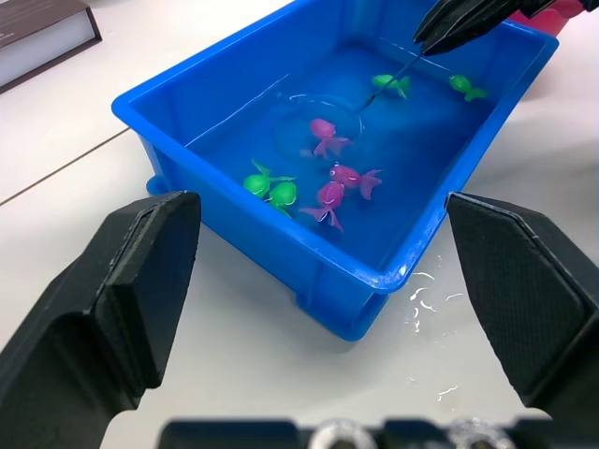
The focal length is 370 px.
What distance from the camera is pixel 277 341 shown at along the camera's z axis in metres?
0.221

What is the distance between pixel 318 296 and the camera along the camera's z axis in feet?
0.684

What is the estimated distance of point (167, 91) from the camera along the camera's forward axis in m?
0.231

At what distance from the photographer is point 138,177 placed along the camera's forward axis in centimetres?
28.1

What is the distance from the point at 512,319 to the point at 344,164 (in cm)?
22.2

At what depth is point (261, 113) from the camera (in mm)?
303

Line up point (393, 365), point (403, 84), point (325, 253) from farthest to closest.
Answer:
point (403, 84), point (393, 365), point (325, 253)

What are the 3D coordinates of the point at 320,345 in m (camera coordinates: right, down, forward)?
(0.013, 0.074, 0.221)

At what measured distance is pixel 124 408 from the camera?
0.066 meters

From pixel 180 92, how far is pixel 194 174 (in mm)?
83

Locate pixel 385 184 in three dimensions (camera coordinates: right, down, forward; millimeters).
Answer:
(65, -29, 274)

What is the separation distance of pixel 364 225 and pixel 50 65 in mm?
355

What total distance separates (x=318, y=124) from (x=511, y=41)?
17.1 centimetres

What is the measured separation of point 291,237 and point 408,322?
0.366 feet

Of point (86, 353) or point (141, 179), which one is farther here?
point (141, 179)

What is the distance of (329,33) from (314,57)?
0.026 meters

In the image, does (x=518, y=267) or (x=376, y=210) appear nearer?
(x=518, y=267)

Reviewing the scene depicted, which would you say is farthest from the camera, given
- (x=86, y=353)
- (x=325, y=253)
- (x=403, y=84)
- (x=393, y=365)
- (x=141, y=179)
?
(x=403, y=84)

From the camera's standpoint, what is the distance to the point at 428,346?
0.735ft

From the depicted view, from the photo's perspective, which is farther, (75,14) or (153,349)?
(75,14)

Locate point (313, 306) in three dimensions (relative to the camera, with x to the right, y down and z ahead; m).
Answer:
(0.009, 0.050, 0.222)

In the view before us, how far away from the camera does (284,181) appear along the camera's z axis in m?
0.268

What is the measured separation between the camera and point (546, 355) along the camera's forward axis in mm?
62
